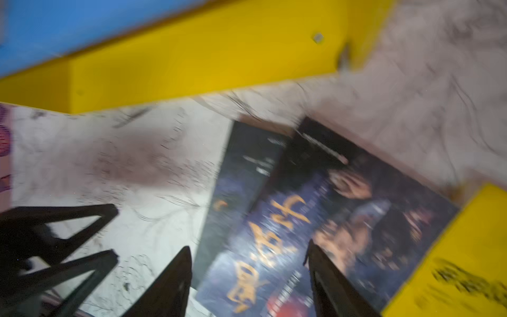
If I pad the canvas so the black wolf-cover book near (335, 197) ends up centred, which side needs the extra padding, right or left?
right
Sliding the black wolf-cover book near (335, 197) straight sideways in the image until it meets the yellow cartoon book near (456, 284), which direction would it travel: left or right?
right
